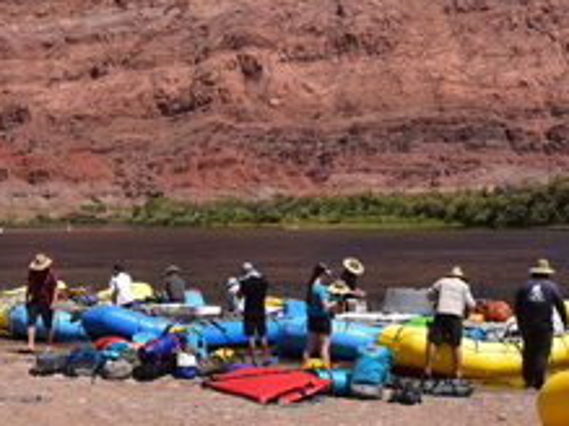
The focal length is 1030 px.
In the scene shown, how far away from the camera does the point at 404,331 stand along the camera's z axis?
15.8m

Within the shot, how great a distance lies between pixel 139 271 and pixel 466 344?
988 inches

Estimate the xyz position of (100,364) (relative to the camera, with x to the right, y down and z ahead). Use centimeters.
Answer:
(-257, 210, 1439)

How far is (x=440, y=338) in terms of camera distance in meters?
14.7

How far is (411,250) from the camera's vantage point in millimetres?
54728

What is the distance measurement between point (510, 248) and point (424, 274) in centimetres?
2083

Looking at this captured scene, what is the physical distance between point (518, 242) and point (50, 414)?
5446 cm

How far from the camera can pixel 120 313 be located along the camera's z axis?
1836 centimetres

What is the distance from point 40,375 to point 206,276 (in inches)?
874

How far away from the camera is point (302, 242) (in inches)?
2534

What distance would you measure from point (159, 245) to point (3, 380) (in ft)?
154

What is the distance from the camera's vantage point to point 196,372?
14.3 meters

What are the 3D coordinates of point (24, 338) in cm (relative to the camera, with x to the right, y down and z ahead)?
(-492, 237, 1950)

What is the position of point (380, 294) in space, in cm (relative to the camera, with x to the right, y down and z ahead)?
(272, 232, 3010)

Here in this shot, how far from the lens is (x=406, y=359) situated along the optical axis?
1568cm

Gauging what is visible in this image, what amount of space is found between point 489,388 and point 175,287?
27.8 ft

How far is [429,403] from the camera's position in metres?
12.9

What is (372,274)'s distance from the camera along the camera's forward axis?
126 feet
